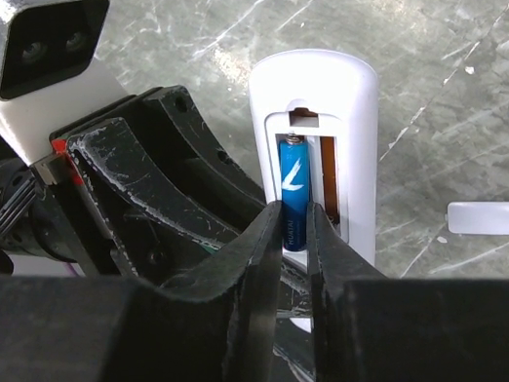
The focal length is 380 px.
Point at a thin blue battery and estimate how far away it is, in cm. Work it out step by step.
Position in the image: (293, 149)
Edge pixels: (282, 193), (309, 192)
Apparent size = √((309 - 282)² + (193 - 192)²) = 27 px
Physical size ≈ 1.0 cm
Distance = focal length × physical size / apparent size = 380 × 1.0 / 27 = 14.1 cm
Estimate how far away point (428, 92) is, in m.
0.311
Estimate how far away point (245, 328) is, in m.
0.070
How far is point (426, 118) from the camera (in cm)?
31.5
